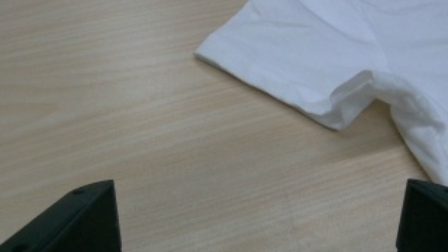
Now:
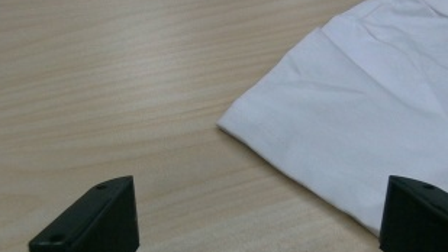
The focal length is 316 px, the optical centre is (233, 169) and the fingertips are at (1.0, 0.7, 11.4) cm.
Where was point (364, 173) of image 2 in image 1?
[309, 80]
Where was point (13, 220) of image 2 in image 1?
[36, 119]
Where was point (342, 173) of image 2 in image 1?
[292, 81]
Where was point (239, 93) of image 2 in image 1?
[212, 31]
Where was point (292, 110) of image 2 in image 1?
[254, 40]
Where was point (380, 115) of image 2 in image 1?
[325, 43]
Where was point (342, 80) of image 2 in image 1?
[295, 19]
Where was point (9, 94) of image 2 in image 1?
[25, 40]
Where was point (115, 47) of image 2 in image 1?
[110, 5]
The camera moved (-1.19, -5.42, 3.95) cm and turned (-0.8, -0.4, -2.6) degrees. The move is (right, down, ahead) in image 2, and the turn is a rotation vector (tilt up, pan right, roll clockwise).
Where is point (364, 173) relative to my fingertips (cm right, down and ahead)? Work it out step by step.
In image 1: (309, 80)
Lens distortion: small
Without the rotation = (309, 80) rotated by (0.8, 0.4, 2.6) degrees = (316, 79)
Shift in y = 79 - 173 = -94 px
Pixels from centre = 79 - 169 = -90 px
Depth = (focal length * move down - pixels from centre * move ahead) / shift = (316 * (-5.42) - (-90) * 3.95) / (-94) = (-1712.72 - (-355.5)) / (-94) = -1357.22 / (-94) = 14.4 cm
Right of the camera = (x - centre x) * depth / focal length = (364 - 233) * 14.4 / 316 = 6.0 cm
Down from the camera = (y - centre y) * depth / focal length = (173 - 169) * 14.4 / 316 = 0.2 cm
Offset = (right, down, depth) - fingertips = (6.0, 0.2, 14.4) - (1.0, 0.7, 11.4) = (5.0, -0.5, 3.0) cm
Between the fingers? no
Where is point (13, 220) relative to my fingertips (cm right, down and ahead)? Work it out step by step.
In image 1: (36, 119)
Lens distortion: small
Without the rotation = (36, 119) rotated by (0.8, 0.4, 2.6) degrees = (41, 106)
Shift in y = 106 - 220 = -114 px
Pixels from centre = 106 - 169 = -63 px
Depth = (focal length * move down - pixels from centre * move ahead) / shift = (316 * (-5.42) - (-63) * 3.95) / (-114) = (-1712.72 - (-248.85)) / (-114) = -1463.87 / (-114) = 12.8 cm
Right of the camera = (x - centre x) * depth / focal length = (13 - 233) * 12.8 / 316 = -8.9 cm
Down from the camera = (y - centre y) * depth / focal length = (220 - 169) * 12.8 / 316 = 2.1 cm
Offset = (right, down, depth) - fingertips = (-8.9, 2.1, 12.8) - (1.0, 0.7, 11.4) = (-9.9, 1.4, 1.4) cm
Between the fingers? no
